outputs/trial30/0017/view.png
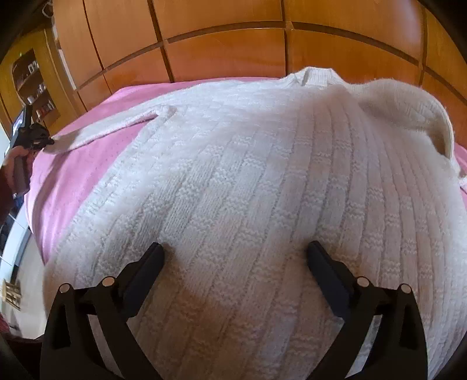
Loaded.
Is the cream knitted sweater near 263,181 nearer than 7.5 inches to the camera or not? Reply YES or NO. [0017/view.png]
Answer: YES
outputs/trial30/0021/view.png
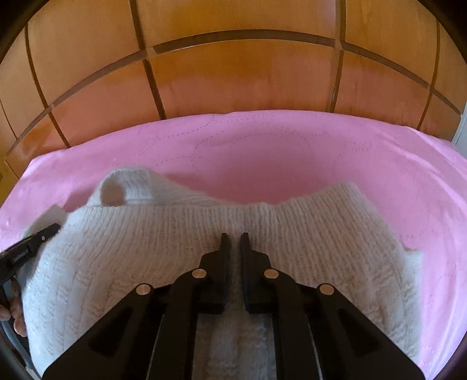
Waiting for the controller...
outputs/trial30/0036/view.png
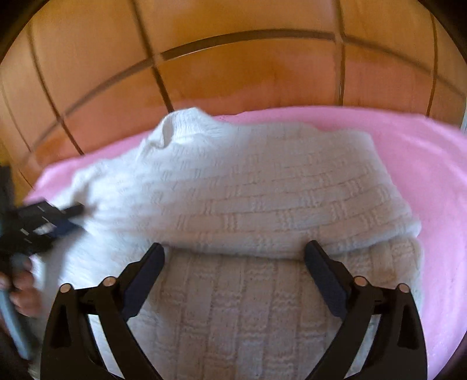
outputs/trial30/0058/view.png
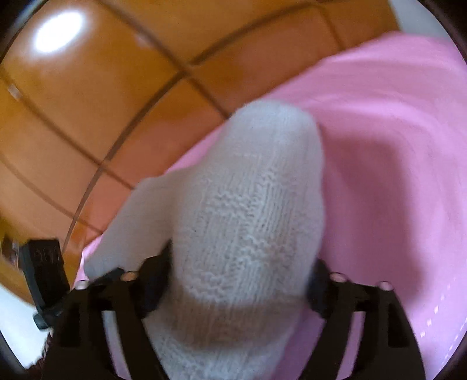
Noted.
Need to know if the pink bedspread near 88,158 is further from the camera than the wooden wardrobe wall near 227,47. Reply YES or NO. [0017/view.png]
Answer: NO
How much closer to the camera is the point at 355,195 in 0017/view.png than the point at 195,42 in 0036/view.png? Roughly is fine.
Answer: 5 inches
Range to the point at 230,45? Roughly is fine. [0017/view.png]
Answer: 15 inches
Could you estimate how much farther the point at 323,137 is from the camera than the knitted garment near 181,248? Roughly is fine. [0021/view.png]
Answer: 5 inches
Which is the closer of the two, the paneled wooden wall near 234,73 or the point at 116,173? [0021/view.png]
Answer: The point at 116,173
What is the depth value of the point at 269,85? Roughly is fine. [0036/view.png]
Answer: 12 inches
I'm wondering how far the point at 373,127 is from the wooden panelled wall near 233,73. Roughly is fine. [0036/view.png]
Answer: 12 inches
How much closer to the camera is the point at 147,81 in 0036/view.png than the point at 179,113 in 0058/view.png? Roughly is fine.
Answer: 4 inches
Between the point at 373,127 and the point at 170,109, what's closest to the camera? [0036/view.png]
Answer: The point at 373,127
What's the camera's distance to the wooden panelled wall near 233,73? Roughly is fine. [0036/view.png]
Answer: 12 inches
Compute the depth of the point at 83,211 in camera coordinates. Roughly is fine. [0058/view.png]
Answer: 22 inches
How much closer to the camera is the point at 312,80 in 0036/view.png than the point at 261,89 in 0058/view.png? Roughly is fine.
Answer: 4 inches
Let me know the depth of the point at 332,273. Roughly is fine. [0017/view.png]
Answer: 3 inches
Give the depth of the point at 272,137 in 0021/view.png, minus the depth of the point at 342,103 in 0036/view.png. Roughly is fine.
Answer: -2 inches
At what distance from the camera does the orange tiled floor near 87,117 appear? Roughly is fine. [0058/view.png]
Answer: 13 inches
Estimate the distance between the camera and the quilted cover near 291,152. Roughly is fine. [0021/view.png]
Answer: 9 inches
